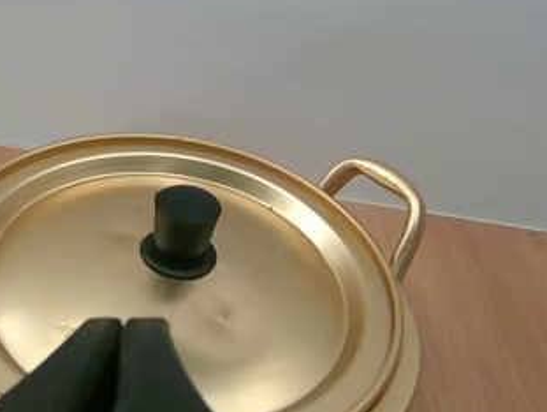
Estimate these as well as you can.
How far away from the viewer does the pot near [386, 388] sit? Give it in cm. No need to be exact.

22 cm.

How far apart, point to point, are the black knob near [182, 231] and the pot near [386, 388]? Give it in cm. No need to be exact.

8 cm.

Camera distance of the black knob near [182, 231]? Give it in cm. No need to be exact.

22 cm.

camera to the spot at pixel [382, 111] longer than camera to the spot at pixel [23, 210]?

Yes.

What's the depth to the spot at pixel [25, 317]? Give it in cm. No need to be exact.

21 cm.

